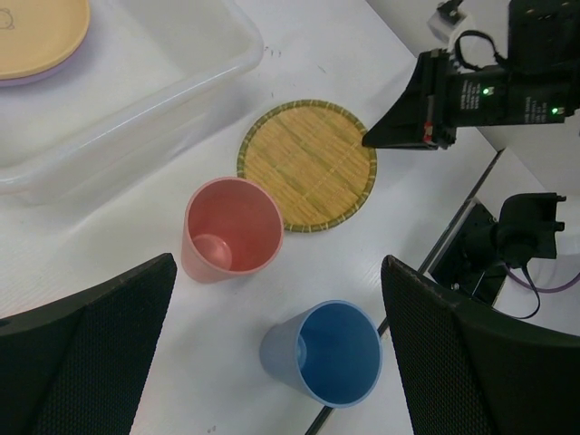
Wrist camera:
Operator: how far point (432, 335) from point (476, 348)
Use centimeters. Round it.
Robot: 2 centimeters.
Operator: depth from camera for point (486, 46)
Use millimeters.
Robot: 644 millimeters.
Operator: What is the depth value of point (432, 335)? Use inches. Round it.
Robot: 4 inches.
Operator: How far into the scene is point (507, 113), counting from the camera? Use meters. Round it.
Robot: 0.35 meters.
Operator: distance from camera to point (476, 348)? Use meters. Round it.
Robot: 0.07 meters.
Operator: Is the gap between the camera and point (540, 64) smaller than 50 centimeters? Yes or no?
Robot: Yes.
